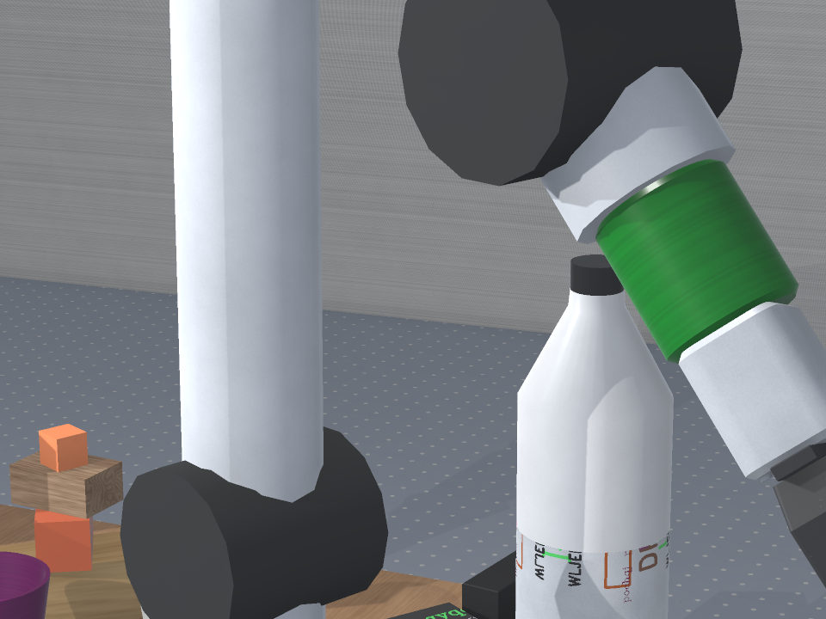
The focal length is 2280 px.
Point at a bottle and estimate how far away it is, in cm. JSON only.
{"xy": [594, 463], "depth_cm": 125.1}
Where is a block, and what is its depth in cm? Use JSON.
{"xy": [63, 447], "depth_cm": 152.8}
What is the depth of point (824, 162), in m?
4.37
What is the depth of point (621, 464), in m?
1.25
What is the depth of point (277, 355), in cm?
113.1
